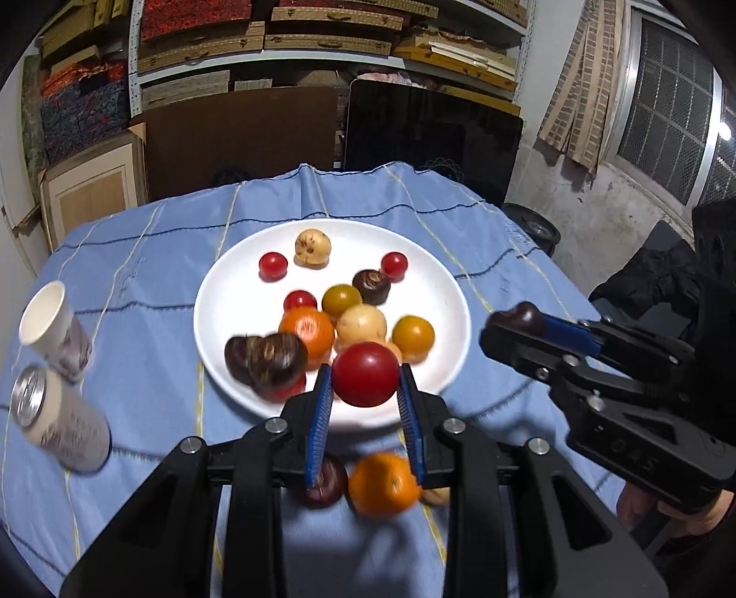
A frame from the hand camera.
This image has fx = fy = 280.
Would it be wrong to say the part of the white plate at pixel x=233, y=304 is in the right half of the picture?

yes

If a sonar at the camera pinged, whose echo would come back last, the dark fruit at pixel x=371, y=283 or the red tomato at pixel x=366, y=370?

the dark fruit

